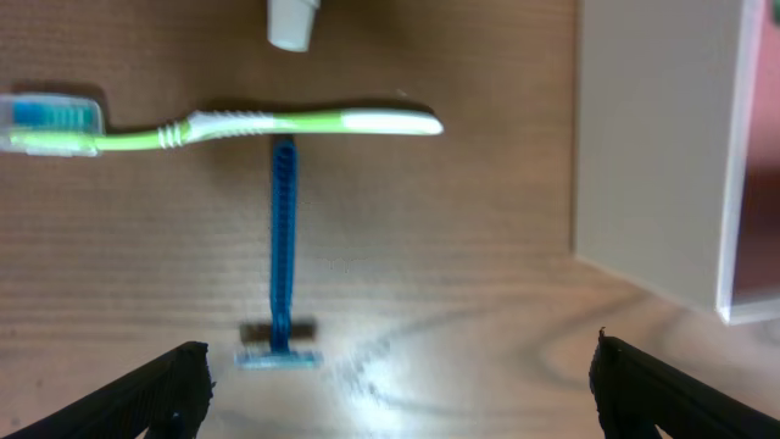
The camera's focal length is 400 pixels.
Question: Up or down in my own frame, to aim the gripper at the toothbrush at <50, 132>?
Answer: up

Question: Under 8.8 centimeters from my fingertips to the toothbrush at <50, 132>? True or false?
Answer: false

